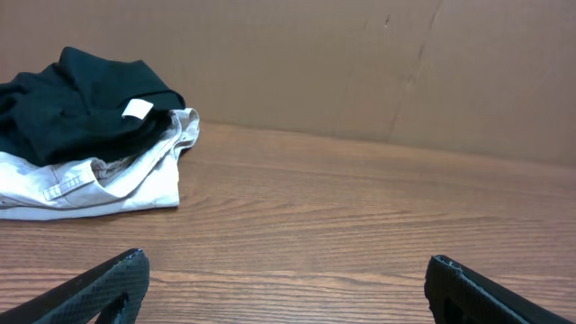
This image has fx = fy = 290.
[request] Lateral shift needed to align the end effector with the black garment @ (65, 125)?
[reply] left: 22.2 cm
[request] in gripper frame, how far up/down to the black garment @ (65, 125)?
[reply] down: 2.1 cm
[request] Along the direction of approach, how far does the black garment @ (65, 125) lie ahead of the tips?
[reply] 20.2 cm
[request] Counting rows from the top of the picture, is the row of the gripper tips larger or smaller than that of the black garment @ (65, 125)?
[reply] larger
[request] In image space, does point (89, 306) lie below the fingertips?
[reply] yes
